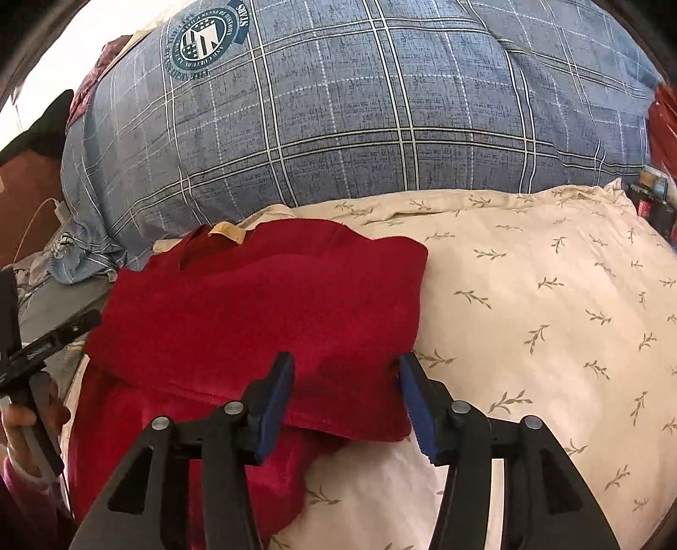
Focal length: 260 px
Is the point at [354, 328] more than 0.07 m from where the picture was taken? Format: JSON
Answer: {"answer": true}
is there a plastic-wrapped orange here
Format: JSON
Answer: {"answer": false}
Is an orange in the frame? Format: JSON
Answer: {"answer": false}
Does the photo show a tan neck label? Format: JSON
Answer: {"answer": true}
